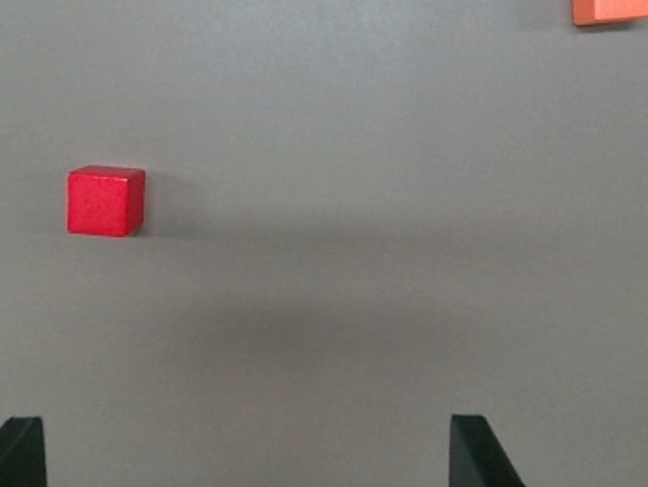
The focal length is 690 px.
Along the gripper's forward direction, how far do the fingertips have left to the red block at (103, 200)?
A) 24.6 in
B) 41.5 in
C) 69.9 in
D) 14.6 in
D
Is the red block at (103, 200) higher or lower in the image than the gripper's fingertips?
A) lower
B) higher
B
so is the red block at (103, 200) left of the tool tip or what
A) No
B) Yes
B
